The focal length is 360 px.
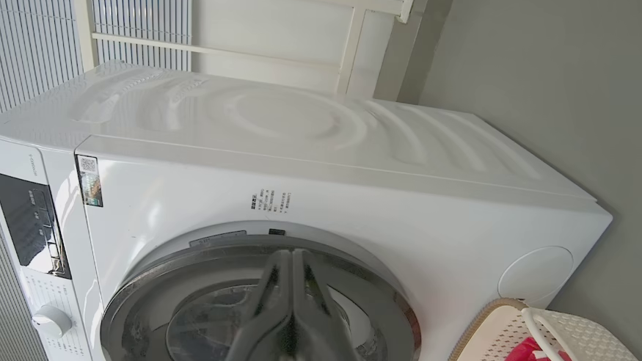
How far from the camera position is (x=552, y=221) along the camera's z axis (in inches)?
19.30

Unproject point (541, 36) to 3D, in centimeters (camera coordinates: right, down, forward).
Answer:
(39.9, -26.0, 73.6)

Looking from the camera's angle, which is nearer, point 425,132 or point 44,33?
point 425,132

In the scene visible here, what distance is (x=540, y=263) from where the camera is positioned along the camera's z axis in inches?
20.51

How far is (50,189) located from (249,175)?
233 mm

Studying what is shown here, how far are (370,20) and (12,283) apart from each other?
6.546 ft

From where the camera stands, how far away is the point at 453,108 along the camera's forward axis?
1.001 meters

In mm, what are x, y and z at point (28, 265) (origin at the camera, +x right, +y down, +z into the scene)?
(-393, 110, 428)

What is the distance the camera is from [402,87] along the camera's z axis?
1208mm

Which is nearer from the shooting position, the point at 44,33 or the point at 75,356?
the point at 75,356

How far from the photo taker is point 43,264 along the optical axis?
0.430 meters

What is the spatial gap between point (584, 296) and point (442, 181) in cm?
28.2

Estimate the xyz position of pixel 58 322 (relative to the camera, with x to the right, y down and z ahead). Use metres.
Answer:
(-0.380, 0.202, 0.457)

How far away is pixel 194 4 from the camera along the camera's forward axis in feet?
4.039

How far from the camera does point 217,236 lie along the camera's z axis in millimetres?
422

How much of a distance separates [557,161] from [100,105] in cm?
71.9

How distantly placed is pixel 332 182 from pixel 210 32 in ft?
3.493

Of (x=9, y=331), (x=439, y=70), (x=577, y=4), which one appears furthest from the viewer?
(x=9, y=331)

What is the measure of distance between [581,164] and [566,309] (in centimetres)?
22.0

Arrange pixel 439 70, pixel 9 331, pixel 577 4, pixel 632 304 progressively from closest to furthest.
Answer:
pixel 632 304
pixel 577 4
pixel 439 70
pixel 9 331

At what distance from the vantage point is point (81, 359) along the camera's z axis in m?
0.520

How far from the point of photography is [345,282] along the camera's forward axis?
45.5 cm

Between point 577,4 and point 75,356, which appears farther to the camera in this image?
point 577,4
